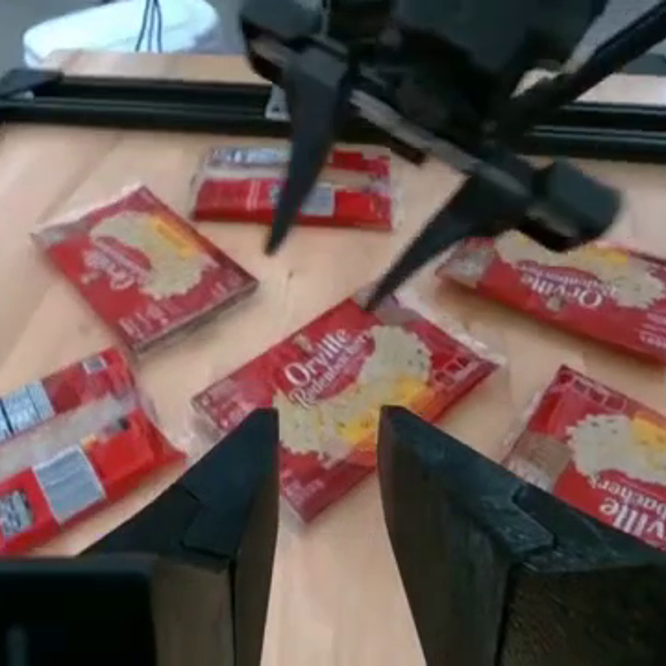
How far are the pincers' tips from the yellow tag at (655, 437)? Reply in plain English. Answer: The yellow tag at (655, 437) is 0.30 m away.
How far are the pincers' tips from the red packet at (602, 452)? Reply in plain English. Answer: The red packet at (602, 452) is 0.27 m away.
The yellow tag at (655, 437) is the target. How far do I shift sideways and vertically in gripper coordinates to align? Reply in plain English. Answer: The gripper should go 0.20 m right and 0.11 m down.
